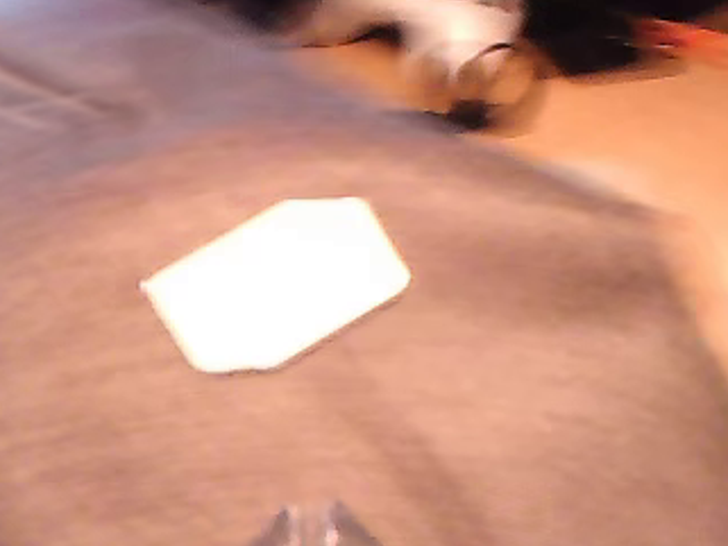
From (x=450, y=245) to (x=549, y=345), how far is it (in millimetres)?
31

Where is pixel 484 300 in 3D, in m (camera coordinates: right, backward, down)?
(0.027, -0.232, 0.006)

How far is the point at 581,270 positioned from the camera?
0.779 ft

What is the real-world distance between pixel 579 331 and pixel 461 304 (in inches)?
1.06

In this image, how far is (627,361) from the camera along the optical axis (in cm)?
23.3

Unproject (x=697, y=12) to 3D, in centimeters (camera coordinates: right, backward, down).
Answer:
(25.8, -83.9, -20.3)

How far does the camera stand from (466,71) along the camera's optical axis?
0.72 metres

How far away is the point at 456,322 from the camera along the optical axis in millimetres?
228

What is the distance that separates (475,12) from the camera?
0.75m

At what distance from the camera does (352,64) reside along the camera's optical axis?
765 mm

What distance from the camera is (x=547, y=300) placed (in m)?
0.23

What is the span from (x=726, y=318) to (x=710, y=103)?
0.25 meters

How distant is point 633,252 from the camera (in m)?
0.24

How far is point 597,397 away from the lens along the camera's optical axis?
0.746ft

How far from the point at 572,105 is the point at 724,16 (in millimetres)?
212

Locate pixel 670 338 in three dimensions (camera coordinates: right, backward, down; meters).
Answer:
(0.069, -0.238, 0.015)
